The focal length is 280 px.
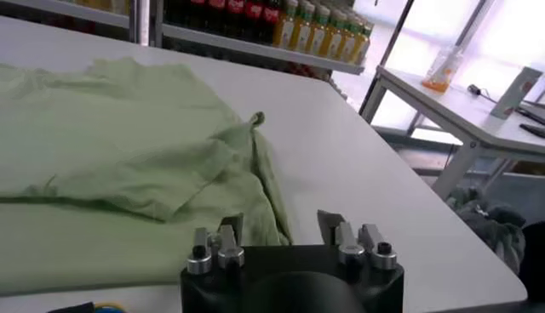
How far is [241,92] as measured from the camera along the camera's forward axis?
1.704ft

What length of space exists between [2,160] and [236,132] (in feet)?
0.674

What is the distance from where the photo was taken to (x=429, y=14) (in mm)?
1927

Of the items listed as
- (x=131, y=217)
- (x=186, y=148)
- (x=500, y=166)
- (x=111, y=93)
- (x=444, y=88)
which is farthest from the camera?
(x=500, y=166)

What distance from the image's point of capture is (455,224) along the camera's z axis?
35.6cm

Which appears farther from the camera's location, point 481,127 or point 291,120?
point 481,127

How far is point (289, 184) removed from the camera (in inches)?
13.05

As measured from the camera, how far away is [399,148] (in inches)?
97.71

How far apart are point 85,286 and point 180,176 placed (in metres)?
0.109

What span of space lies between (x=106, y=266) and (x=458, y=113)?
3.100 ft

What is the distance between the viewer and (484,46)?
2242mm

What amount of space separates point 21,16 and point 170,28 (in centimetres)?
61.4

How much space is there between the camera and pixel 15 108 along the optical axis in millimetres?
304

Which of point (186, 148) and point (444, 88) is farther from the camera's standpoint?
point (444, 88)

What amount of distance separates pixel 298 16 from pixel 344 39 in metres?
0.231

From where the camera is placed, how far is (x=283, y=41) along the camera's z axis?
117.0 centimetres

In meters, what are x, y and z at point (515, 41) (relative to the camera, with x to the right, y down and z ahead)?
(1.990, -0.967, 2.293)

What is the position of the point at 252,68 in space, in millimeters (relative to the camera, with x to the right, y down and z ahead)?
(-54, -209, 652)

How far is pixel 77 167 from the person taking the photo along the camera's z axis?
0.234 metres

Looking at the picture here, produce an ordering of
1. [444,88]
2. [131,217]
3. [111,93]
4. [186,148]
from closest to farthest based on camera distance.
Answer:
[131,217] → [186,148] → [111,93] → [444,88]

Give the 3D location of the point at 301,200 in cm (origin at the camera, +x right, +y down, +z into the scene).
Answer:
(3.0, 4.8, 31.4)

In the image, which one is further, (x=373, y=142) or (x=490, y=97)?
(x=490, y=97)

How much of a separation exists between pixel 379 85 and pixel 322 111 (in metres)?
0.744
